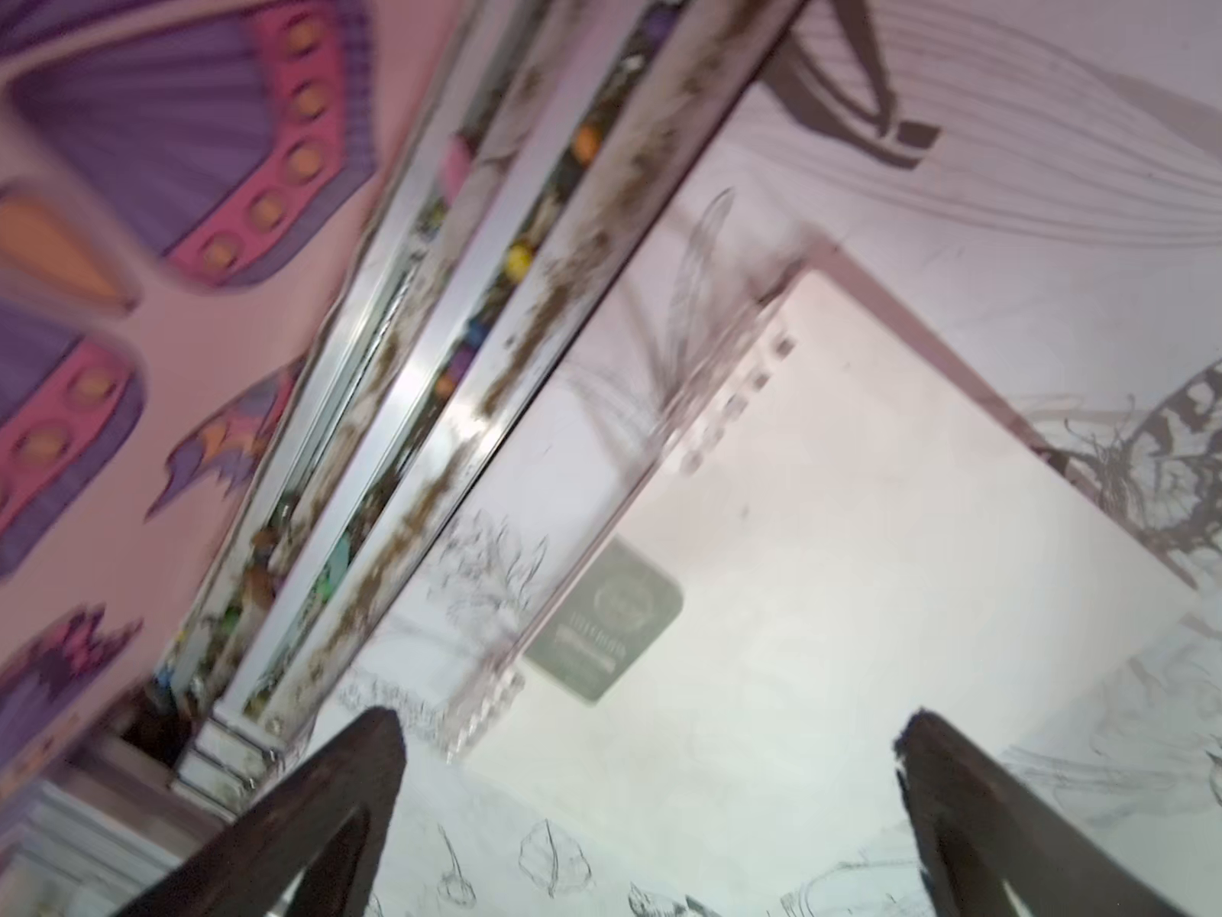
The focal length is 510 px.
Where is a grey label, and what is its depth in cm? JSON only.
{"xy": [625, 600], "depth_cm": 16.3}
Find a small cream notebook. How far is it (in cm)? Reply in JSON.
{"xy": [889, 568], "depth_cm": 15.2}
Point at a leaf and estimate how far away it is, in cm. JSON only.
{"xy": [553, 861], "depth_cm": 22.9}
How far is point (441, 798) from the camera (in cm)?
22.2
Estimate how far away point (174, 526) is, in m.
0.199
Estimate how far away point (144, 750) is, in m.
0.292
